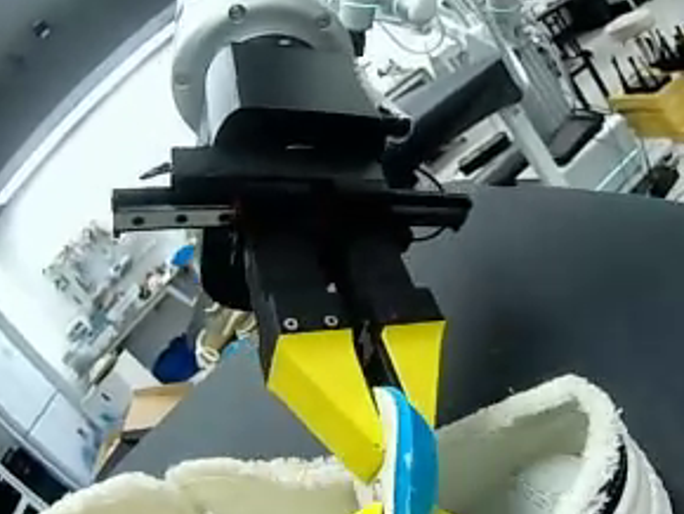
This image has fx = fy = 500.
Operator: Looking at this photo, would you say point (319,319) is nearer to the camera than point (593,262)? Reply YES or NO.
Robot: YES
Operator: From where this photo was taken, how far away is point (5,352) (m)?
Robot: 3.591 m
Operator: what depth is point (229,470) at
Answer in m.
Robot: 0.131 m
